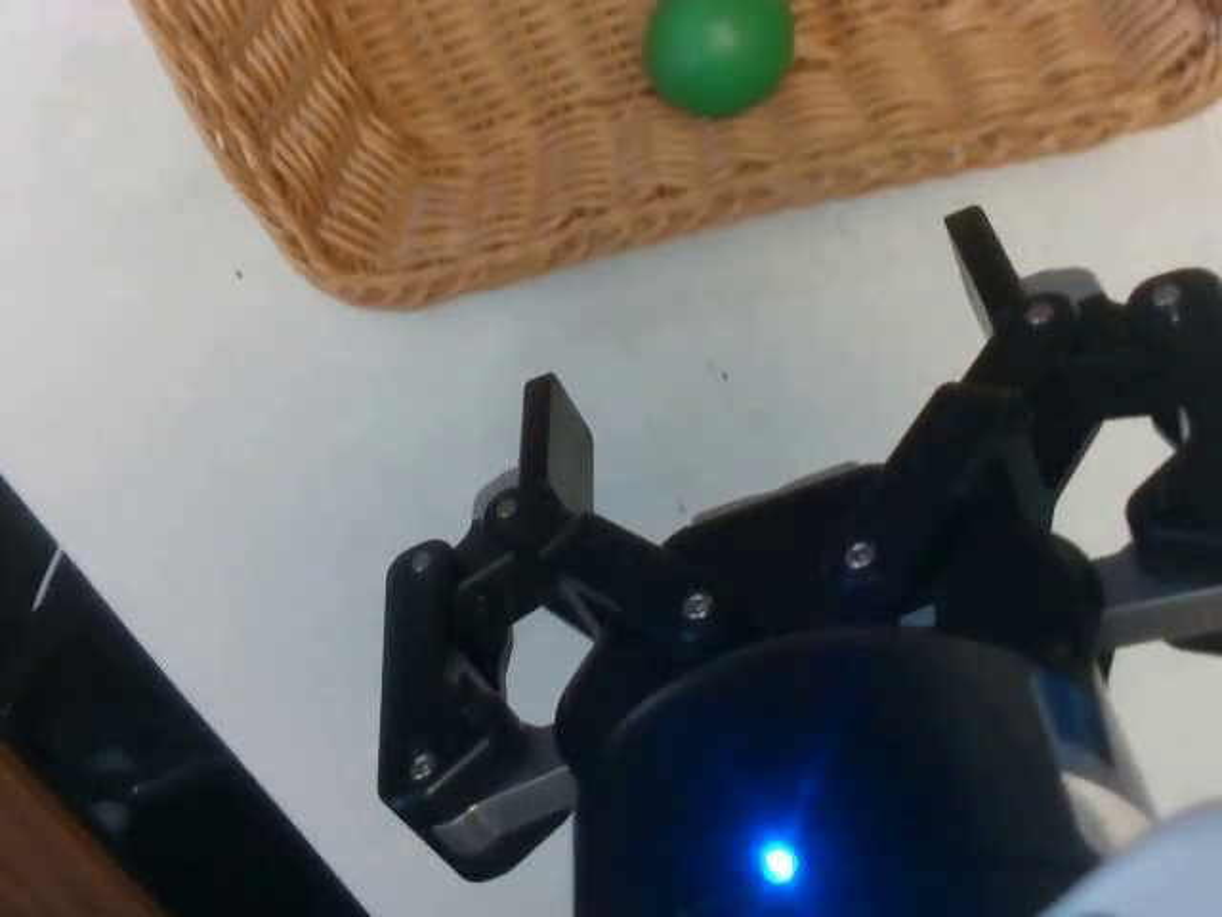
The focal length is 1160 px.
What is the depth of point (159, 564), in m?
0.56
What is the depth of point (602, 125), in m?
0.37
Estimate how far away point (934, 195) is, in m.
0.39
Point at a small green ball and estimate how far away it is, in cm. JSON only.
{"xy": [718, 56], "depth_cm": 33.7}
